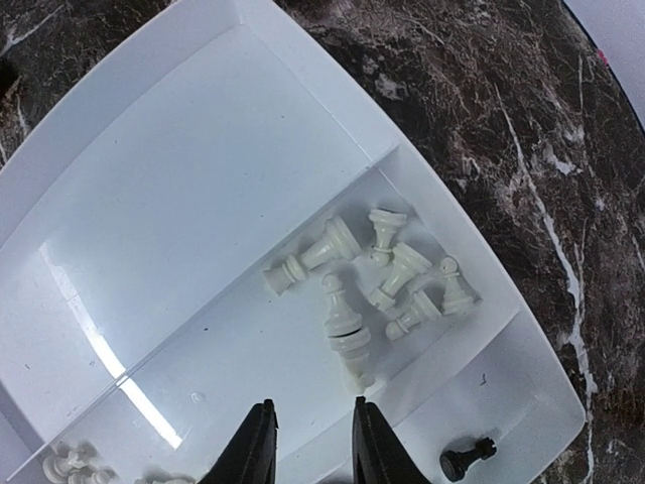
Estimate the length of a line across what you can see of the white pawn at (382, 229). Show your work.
Physical size ≈ 2.0 cm
Opposite edges: (371, 257), (390, 212)
Apparent size = √((390 - 371)² + (257 - 212)²) = 49 px
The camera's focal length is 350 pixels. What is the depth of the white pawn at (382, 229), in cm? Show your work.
Distance = focal length × physical size / apparent size = 350 × 2.0 / 49 = 14.3 cm
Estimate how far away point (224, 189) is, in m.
0.143
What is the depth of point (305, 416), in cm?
14.3
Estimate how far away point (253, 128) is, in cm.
14.4
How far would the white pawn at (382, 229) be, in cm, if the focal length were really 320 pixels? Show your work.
Distance = focal length × physical size / apparent size = 320 × 2.0 / 49 = 13.1 cm
